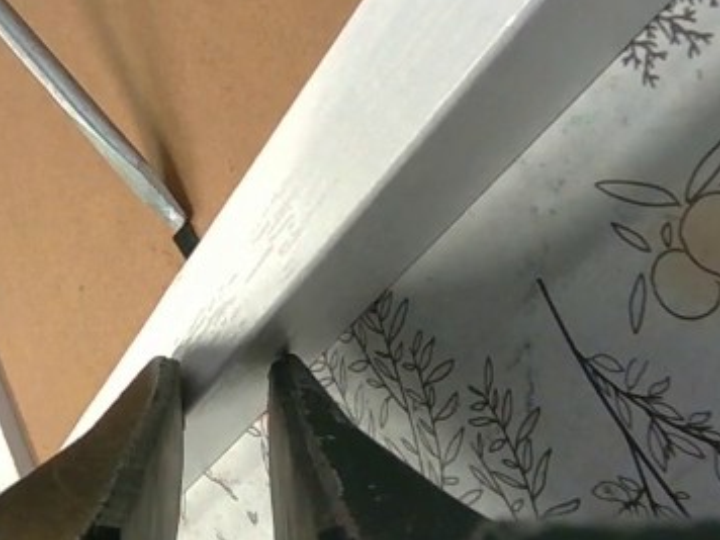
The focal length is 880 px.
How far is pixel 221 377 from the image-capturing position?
139 mm

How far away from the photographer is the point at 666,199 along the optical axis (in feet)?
0.360

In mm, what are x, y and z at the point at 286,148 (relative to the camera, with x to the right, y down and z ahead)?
(-10, -16, 117)

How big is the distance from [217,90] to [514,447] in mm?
80

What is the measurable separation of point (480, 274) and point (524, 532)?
97mm

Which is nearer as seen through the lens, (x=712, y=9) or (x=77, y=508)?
(x=77, y=508)

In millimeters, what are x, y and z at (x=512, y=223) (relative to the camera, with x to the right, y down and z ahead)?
(21, -6, 126)

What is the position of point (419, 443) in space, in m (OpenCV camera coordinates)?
(0.009, 0.028, 0.144)

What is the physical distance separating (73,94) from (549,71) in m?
0.097

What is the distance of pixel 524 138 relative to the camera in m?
0.118

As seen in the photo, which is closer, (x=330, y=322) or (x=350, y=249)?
(x=350, y=249)

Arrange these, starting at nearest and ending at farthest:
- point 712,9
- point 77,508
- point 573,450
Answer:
point 77,508 < point 712,9 < point 573,450

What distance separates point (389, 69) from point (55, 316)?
136mm

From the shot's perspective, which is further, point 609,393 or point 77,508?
point 609,393

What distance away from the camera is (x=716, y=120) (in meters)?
0.105

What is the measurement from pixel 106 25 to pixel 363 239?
0.092 meters

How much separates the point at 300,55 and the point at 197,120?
30 millimetres

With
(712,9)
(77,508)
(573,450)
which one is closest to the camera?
(77,508)

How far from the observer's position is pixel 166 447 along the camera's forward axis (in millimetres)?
114

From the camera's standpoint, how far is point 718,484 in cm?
11.1

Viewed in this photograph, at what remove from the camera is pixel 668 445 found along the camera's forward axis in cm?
11.5

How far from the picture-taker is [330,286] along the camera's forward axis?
128 mm

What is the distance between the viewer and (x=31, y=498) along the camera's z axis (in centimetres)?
8.1
